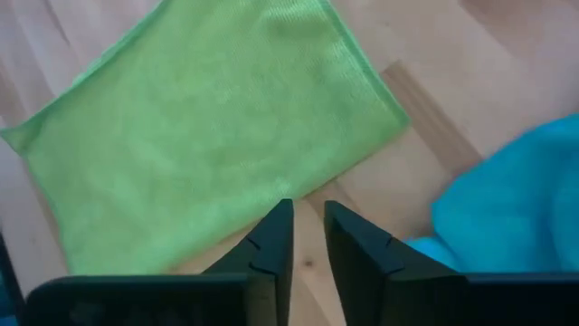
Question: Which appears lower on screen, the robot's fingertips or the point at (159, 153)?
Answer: the robot's fingertips

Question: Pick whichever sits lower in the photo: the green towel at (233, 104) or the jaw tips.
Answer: the jaw tips

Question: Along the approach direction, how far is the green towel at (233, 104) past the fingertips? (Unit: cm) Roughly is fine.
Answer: 12cm

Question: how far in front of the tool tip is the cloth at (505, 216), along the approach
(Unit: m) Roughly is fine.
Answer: 0.04m

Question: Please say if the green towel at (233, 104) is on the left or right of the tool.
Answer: left

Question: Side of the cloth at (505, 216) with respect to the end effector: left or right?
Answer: right

